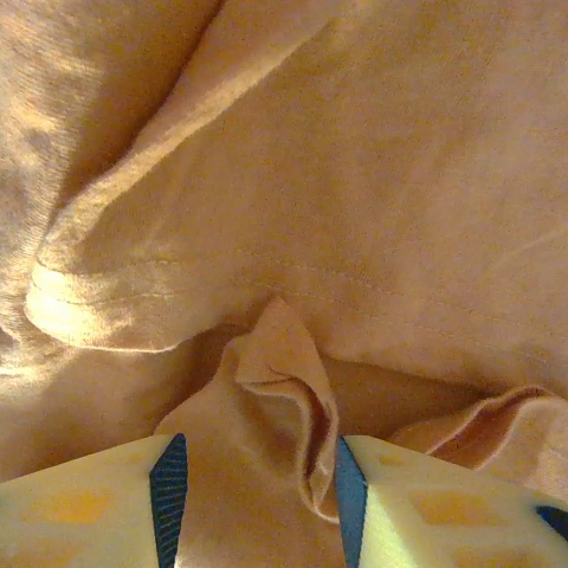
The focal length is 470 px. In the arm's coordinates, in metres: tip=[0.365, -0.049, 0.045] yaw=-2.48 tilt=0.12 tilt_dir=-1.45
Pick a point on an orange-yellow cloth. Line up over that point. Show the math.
Orange-yellow cloth: pixel (266, 227)
Where the gripper would land: (257, 401)
Offset right in the image ≈ 0.003 m
Offset up in the image ≈ 0.035 m
Image right, in the arm's axes = (cos(yaw), sin(yaw)) = (cos(-2.48), sin(-2.48)) = (-0.789, -0.614)
Image up, in the arm's axes = (-sin(yaw), cos(yaw)) = (0.614, -0.789)
Move = offset right × image right + offset up × image up = 0.003 × (-0.789, -0.614) + 0.035 × (0.614, -0.789) = (0.019, -0.029) m
Goal = tip + move = (0.365, -0.049) + (0.019, -0.029) = (0.384, -0.078) m
Distance to move = √(0.019² + (-0.029)²) = 0.035 m
Already lined up (within 0.02 m)? 0.035 ≥ 0.02, so no
